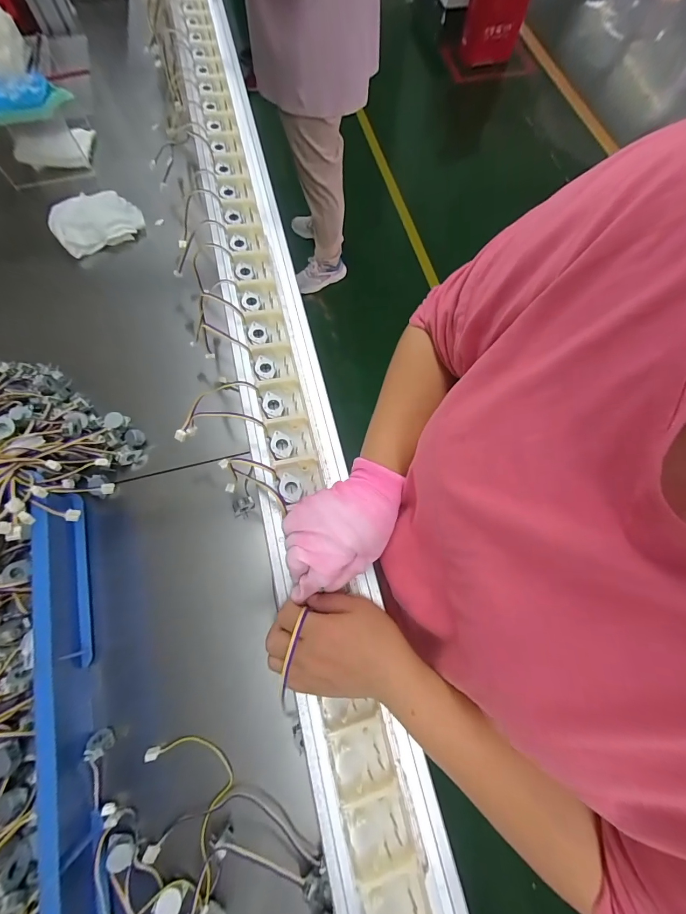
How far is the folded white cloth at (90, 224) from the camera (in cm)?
65.6
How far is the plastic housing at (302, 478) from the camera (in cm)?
38.9
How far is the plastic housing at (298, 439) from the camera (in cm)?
40.2
